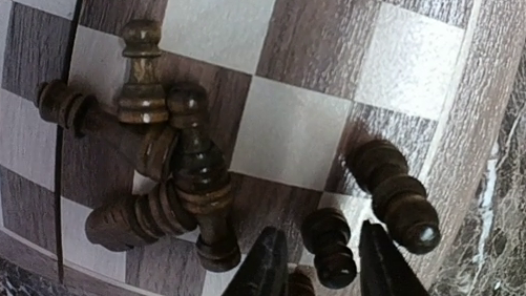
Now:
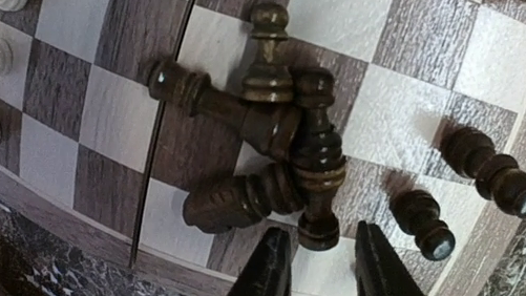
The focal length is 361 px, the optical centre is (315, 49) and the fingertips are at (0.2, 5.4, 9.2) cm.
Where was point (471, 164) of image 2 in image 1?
[373, 184]
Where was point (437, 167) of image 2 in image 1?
[344, 183]
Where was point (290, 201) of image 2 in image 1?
[175, 222]
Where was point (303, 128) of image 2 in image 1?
[180, 149]
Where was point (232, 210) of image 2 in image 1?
[124, 230]
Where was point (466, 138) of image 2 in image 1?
[371, 153]
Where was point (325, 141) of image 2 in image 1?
[205, 161]
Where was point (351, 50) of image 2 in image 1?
[232, 63]
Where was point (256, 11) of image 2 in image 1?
[124, 28]
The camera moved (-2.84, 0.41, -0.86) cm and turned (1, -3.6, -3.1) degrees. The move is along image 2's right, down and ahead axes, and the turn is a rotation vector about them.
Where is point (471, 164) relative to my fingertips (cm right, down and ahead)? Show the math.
Same point in image 1: (373, 184)
Lens distortion: too large to triangulate
Depth: about 10.0 cm
Right of the camera: about 4.8 cm
Down from the camera: about 3.5 cm
From the fingertips = (right, down, depth) - fingertips = (4.8, 3.5, 10.0) - (0.2, 5.4, 9.2) = (4.6, -1.9, 0.8) cm
Would the fingertips close on that exact spot? maybe
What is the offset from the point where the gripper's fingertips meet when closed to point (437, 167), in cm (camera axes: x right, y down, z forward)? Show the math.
Same point in image 1: (344, 183)
Lens distortion: too large to triangulate
Depth: about 11.5 cm
Right of the camera: about 4.2 cm
Down from the camera: about 4.0 cm
From the fingertips = (right, down, depth) - fingertips = (4.2, 4.0, 11.5) - (0.2, 5.4, 9.2) = (4.0, -1.4, 2.3) cm
Would the fingertips close on that exact spot? no
